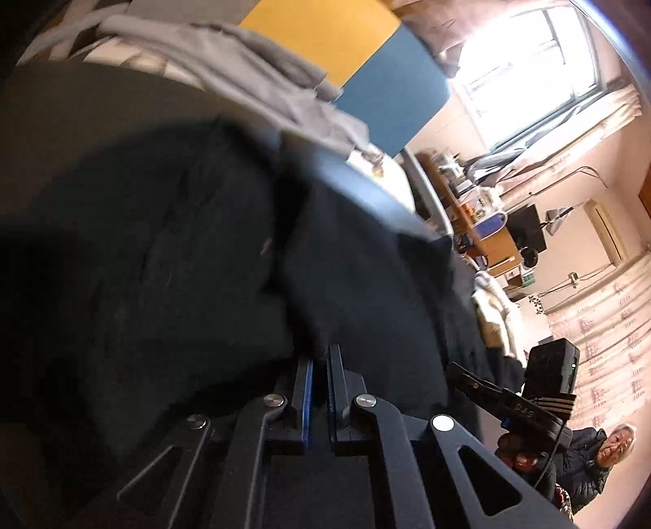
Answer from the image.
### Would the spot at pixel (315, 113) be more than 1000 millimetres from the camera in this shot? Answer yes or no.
no

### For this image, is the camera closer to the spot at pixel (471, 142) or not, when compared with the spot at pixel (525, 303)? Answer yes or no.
yes

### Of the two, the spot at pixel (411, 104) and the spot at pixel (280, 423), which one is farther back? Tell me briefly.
Probably the spot at pixel (411, 104).

